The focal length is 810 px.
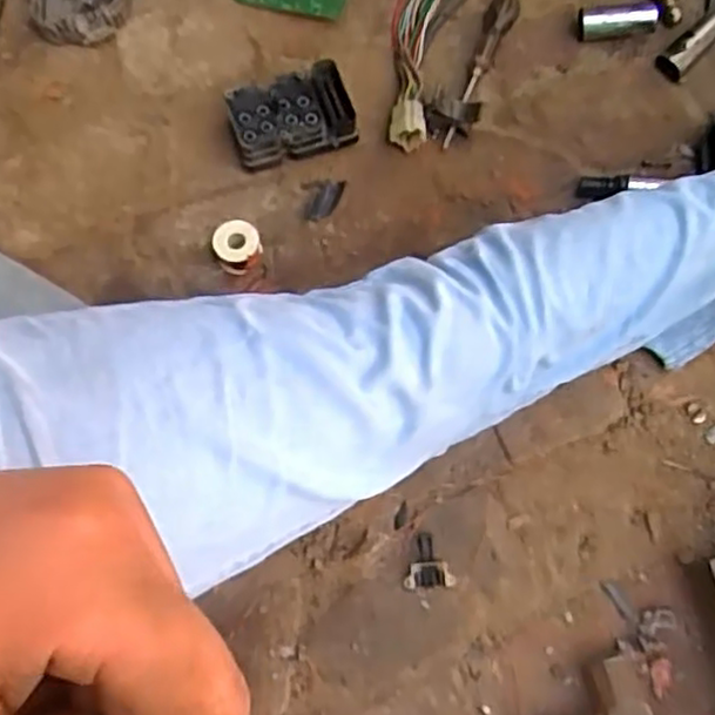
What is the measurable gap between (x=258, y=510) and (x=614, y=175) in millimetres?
505

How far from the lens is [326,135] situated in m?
0.798

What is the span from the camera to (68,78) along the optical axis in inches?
34.03

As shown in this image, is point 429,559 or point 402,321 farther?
point 429,559

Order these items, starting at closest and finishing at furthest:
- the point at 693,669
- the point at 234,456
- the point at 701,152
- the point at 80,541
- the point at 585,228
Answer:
the point at 80,541
the point at 234,456
the point at 585,228
the point at 693,669
the point at 701,152

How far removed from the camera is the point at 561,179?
78.0 cm

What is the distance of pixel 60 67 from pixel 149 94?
0.105 metres

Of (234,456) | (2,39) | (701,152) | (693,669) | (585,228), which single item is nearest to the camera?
(234,456)

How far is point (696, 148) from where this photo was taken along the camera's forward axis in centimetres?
77.9

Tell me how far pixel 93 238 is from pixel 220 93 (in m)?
0.203

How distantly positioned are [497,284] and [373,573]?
0.933ft

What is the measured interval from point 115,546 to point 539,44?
31.27 inches

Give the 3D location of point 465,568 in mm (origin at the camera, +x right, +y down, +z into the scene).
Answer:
(91, 178, 686)

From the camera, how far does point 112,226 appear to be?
804 mm

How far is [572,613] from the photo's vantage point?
67.8cm

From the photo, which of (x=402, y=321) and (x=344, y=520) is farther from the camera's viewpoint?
(x=344, y=520)

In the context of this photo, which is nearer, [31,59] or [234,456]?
[234,456]

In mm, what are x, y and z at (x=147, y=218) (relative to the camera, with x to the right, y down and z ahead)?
(-206, -136, 799)

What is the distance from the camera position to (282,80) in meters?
0.801

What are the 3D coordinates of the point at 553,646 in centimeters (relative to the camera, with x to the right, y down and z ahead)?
(16.2, 23.8, 67.2)

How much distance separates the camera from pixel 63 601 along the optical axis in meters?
0.154

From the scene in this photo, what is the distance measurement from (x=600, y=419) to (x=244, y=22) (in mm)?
561

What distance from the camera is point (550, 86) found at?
0.821 m
